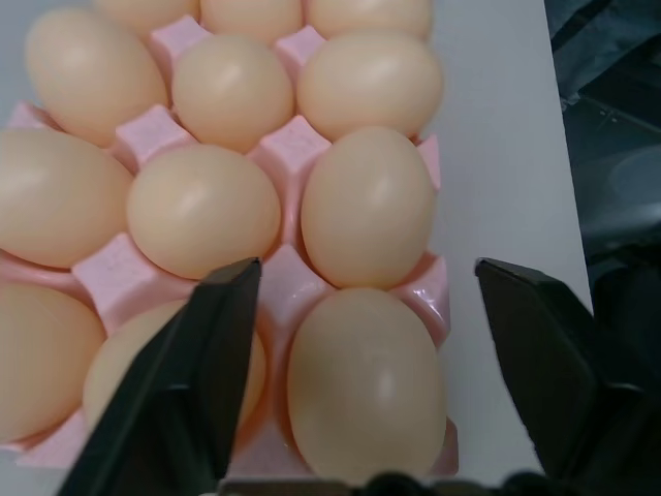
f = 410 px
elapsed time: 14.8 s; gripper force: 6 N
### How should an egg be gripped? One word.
Gently

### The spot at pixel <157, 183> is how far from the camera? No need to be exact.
Approximately 102 millimeters.

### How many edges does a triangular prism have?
A triangular prism has nine edges.

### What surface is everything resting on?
A light gray, flat surface

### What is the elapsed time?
The elapsed time is 14.8 s.

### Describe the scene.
Several pale beige eggs sit in a pink tray on a light gray surface. Two dark gripper fingers reach in from the bottom of the view, on either side of an egg at the tray's corner. A dark area is visible at the right edge.

